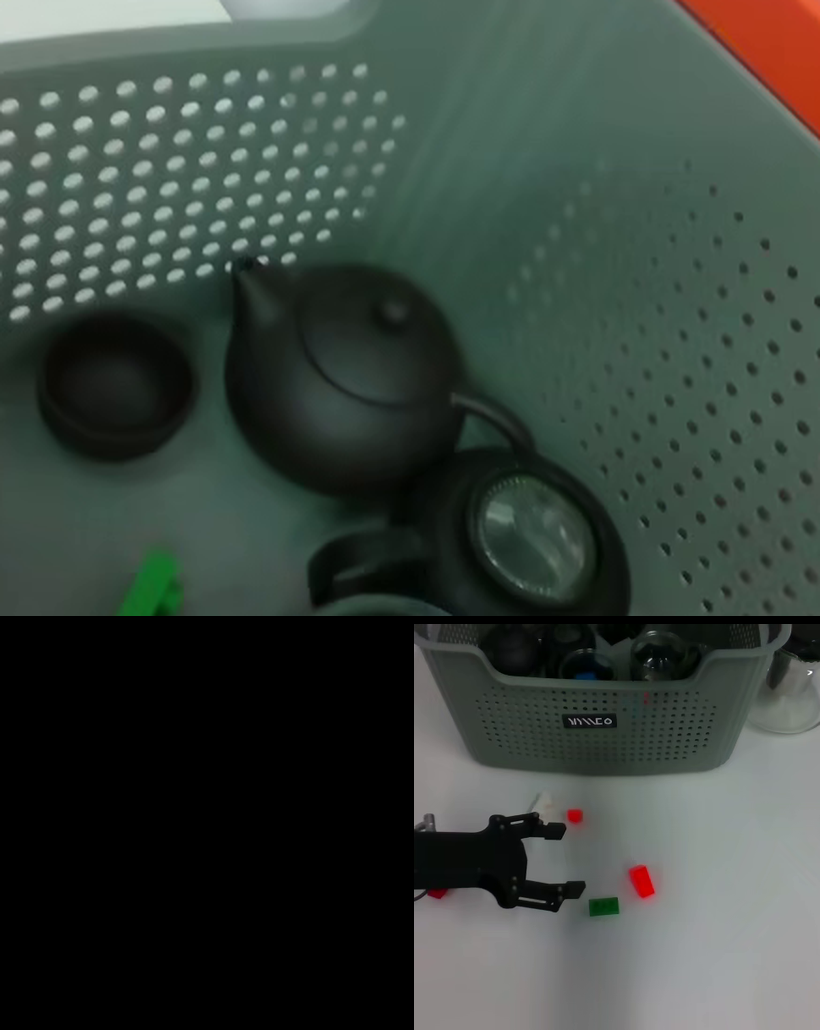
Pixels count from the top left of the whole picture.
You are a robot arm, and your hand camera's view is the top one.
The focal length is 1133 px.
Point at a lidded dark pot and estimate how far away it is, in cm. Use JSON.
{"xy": [524, 545], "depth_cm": 33.7}
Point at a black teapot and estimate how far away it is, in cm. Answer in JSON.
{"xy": [342, 380], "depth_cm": 33.8}
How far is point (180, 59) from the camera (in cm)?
29.5
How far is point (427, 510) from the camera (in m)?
0.34
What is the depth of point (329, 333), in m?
0.34
